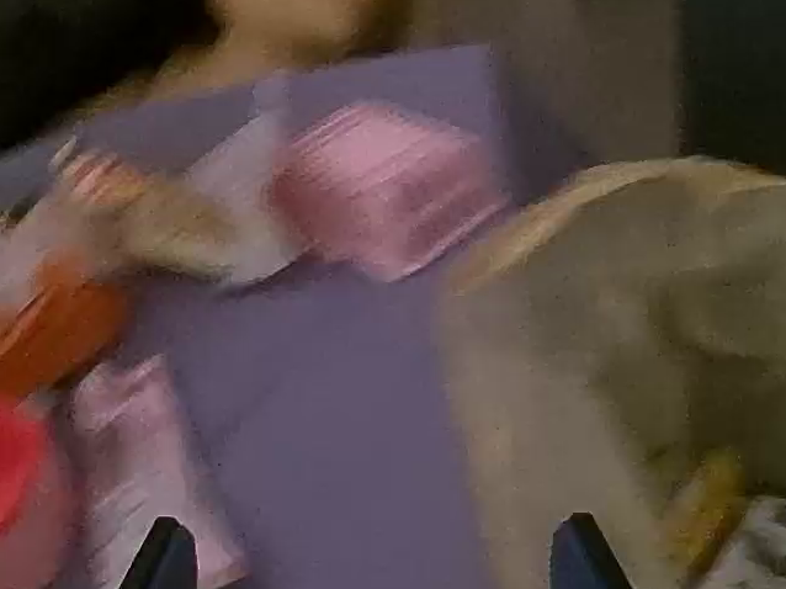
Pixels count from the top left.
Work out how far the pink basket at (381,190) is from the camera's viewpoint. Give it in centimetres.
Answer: 26.5
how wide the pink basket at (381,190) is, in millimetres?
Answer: 72
